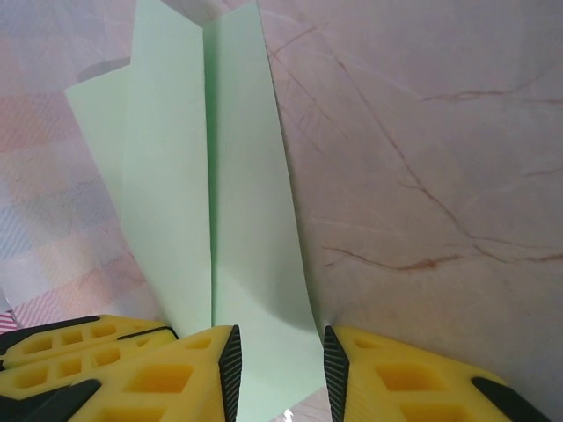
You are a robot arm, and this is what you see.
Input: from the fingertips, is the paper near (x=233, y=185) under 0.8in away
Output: no
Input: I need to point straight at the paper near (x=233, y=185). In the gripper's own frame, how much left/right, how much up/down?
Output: 0.5in left, then 1.5in up
